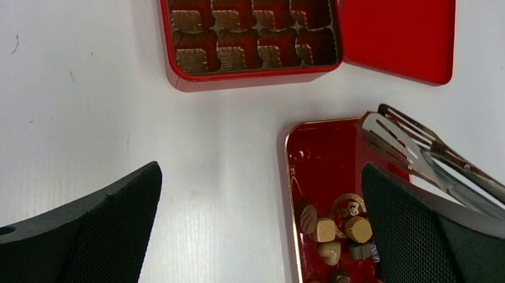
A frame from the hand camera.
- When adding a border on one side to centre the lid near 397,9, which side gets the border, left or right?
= right
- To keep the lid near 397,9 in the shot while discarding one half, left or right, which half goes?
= left
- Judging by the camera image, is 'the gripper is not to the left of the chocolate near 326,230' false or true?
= false
